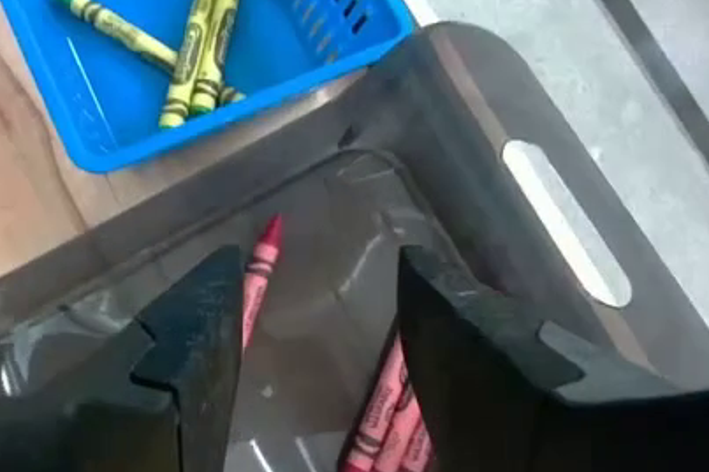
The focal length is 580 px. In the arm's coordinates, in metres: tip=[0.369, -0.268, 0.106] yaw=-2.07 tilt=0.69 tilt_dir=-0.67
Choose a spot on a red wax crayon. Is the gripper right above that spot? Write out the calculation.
Red wax crayon: pixel (259, 266)
Going straight down, the gripper lands at: (265, 321)
Offset right in the picture: about -0.003 m
Offset up in the picture: about 0.019 m
Picture right, in the arm's axes = (cos(yaw), sin(yaw)) = (cos(-2.07), sin(-2.07)) = (-0.479, -0.878)
Picture up, in the arm's axes = (-sin(yaw), cos(yaw)) = (0.878, -0.479)
Move = offset right * picture right + offset up * picture up = -0.003 * (-0.479, -0.878) + 0.019 * (0.878, -0.479) = (0.018, -0.006) m
Goal = tip + move = (0.369, -0.268) + (0.018, -0.006) = (0.387, -0.274) m
Length of the move = sqrt(0.018^2 + (-0.006)^2) = 0.019 m
Lined up (within 0.02 m)? 0.019 < 0.02, so yes
